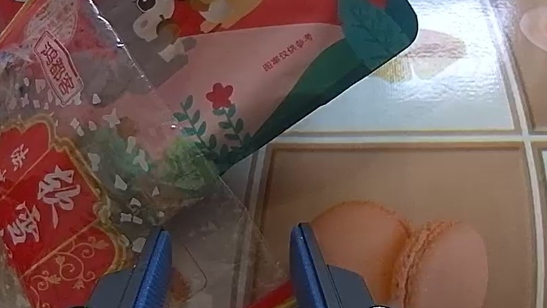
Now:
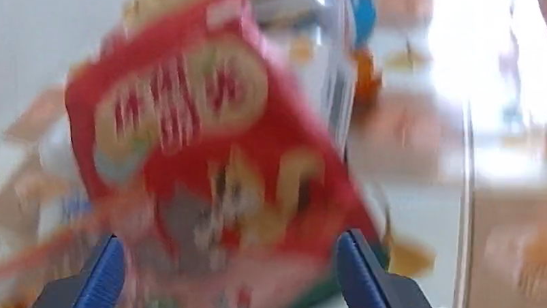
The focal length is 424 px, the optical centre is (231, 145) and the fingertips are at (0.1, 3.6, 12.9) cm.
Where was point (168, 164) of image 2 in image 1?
out of view
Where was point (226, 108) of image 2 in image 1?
out of view
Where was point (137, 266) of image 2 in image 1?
[62, 88]
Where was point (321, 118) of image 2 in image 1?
out of view
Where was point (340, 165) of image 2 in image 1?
out of view
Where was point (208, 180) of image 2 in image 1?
out of view
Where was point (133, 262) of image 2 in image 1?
[55, 85]
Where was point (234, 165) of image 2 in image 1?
out of view
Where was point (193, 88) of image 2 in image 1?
out of view
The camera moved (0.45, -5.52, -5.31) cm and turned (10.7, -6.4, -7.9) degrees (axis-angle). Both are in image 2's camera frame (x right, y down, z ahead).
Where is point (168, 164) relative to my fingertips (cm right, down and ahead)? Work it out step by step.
Same point in image 1: out of view, so can't triangulate
Estimated depth ≈ 20.4 cm
Right of the camera = (x − centre x) × depth / focal length = (168 − 231) × 20.4 / 424 = -3.0 cm
Down from the camera = (y − centre y) × depth / focal length = (164 − 145) × 20.4 / 424 = 0.9 cm
Offset = (right, down, depth) − fingertips = (-3.0, 0.9, 20.4) − (0.1, 3.6, 12.9) = (-3.1, -2.7, 7.5) cm
Between the fingers? no
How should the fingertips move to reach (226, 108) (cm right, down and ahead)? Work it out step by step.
Same point in image 1: out of view, so can't triangulate
Estimated depth ≈ 20.1 cm
Right of the camera = (x − centre x) × depth / focal length = (226 − 231) × 20.1 / 424 = -0.2 cm
Down from the camera = (y − centre y) × depth / focal length = (108 − 145) × 20.1 / 424 = -1.8 cm
Offset = (right, down, depth) − fingertips = (-0.2, -1.8, 20.1) − (0.1, 3.6, 12.9) = (-0.3, -5.4, 7.2) cm
Between the fingers? no
